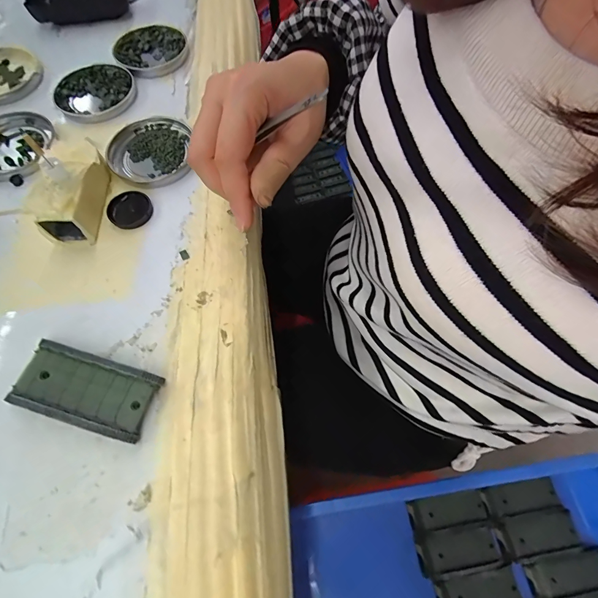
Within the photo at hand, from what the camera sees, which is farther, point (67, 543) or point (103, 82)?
point (103, 82)

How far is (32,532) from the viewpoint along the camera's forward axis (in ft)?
0.669

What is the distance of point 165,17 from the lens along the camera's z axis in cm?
42.0

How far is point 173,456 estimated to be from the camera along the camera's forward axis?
214 millimetres

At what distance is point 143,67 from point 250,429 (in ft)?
1.293

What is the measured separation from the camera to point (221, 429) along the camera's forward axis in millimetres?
219

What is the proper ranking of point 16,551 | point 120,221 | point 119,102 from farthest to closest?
point 119,102 > point 120,221 > point 16,551

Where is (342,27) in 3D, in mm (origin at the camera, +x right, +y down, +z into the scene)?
(31, -189, 241)

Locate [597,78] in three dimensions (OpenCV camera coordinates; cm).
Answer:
(11.0, -8.1, 12.8)

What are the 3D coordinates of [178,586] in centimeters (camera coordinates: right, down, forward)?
(-6.6, 15.7, 18.9)

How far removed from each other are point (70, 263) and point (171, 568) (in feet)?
0.747

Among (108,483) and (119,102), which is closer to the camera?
(108,483)

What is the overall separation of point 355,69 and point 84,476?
0.327 m

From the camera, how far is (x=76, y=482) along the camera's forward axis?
0.703 ft

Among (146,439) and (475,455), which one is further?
(475,455)

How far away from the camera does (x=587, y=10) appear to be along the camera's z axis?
124 millimetres

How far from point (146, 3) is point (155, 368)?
47.5 centimetres

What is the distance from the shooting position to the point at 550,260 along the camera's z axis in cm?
13.1

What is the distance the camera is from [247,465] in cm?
21.3

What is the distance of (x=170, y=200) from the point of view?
30.1 cm

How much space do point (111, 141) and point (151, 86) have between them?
0.097 m

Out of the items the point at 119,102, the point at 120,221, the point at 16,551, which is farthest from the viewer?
the point at 119,102

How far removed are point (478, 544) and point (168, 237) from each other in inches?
20.03
